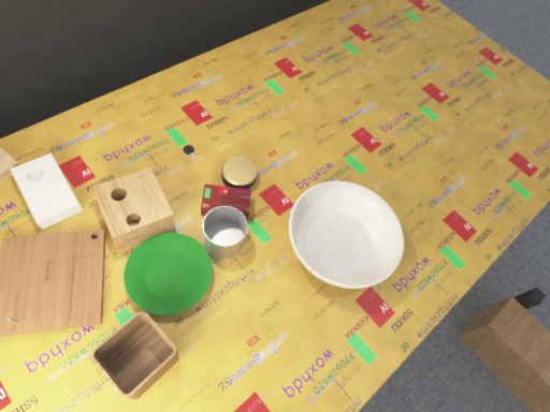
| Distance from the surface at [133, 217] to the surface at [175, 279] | 15.8 cm |
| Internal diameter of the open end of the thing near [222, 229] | 9.1 cm |
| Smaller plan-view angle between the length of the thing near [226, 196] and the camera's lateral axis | 3° |
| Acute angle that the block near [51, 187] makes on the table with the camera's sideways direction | 54° |
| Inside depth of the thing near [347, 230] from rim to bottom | 5.8 cm |
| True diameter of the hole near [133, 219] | 2.9 cm |
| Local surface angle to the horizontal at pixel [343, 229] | 0° |
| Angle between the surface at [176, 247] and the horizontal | 23° |
